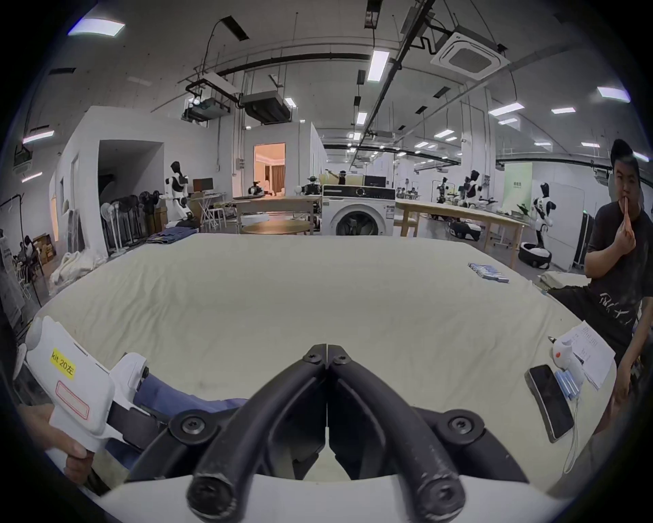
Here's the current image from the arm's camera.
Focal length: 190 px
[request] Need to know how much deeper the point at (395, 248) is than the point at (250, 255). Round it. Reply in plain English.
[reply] 14 centimeters behind.
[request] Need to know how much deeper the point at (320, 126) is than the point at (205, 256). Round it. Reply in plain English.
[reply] 681 centimeters behind.
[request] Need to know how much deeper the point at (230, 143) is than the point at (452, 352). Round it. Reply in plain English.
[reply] 455 centimeters behind.
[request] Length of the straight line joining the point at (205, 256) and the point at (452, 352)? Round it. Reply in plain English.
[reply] About 83 centimeters.
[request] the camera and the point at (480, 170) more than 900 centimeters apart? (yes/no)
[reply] no
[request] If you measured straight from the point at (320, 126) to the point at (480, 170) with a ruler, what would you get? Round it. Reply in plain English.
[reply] Around 685 centimeters.
